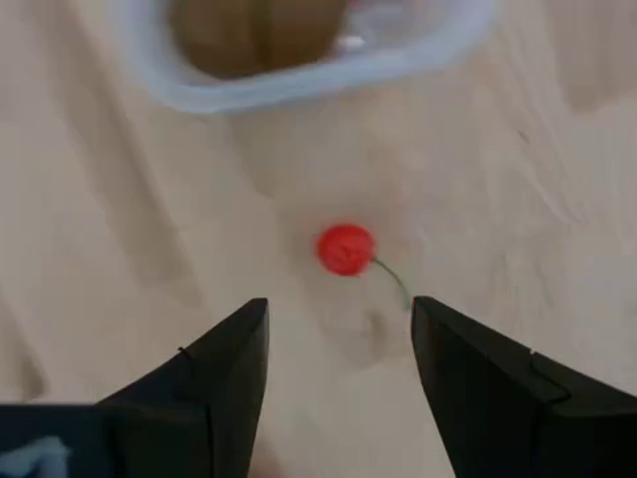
- Please tell me the depth of the red cherry @ 345,248 as seen from the camera. Use centimetres.
- Its depth is about 19.4 centimeters.
- Quick one: depth of pixel 84,134? Use centimetres.
- That's 19.1 centimeters.
- Is pixel 508,396 or pixel 374,310 the nearer one?
- It's pixel 508,396.
- Is the separation between pixel 563,237 and the camera under 15 centimeters? Return a boolean.
- false
- Is it the case that pixel 211,428 is closer to the camera than pixel 49,388? Return a boolean.
- true
- Is pixel 554,316 in excess of 10 centimeters from the lens? Return a boolean.
- true
- distance from pixel 84,134 to the red cherry @ 345,248? Use centimetres.
- I get 13.0 centimeters.
